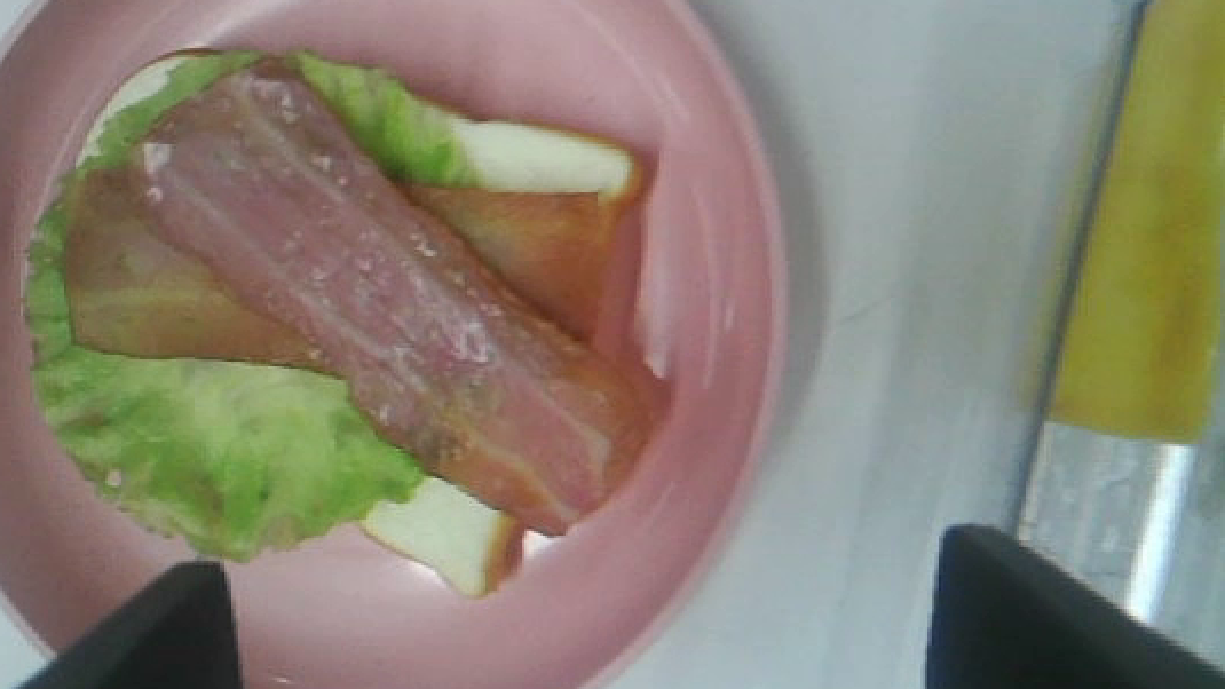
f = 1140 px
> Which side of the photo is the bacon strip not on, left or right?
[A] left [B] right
B
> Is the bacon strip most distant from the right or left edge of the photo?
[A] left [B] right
B
